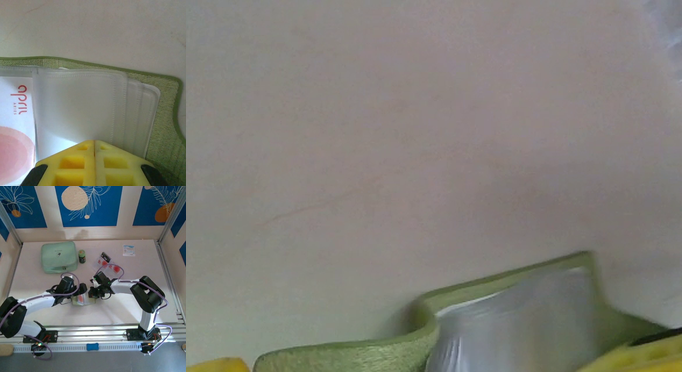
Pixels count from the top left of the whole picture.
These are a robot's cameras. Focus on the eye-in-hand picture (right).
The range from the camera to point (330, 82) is 14 centimeters.
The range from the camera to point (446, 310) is 14 centimeters.
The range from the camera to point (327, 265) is 13 centimeters.
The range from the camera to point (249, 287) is 12 centimeters.
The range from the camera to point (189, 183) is 12 centimeters.
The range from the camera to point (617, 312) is 18 centimeters.
